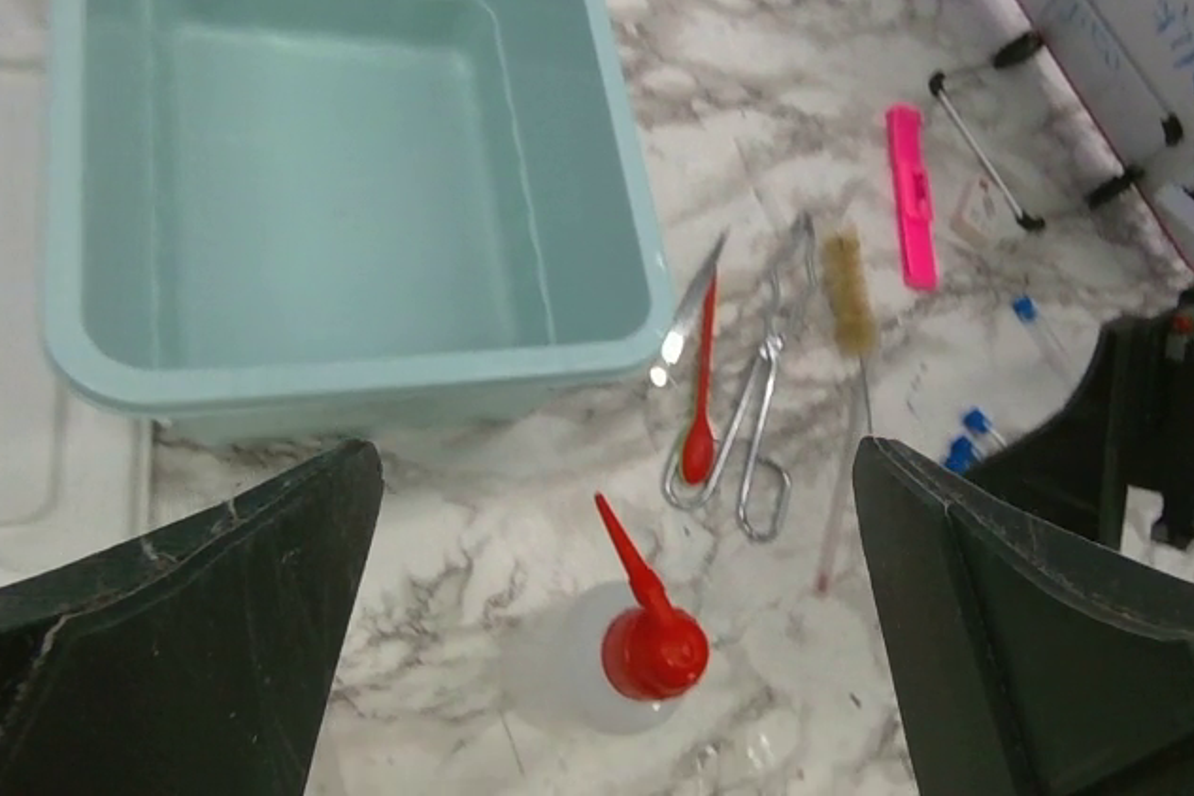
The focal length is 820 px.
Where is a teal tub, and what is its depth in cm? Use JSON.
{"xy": [355, 249], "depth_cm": 43.7}
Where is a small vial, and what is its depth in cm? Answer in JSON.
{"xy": [1027, 314], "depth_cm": 63.1}
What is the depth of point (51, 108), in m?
0.267
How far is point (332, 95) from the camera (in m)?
0.465
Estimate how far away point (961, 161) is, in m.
0.674
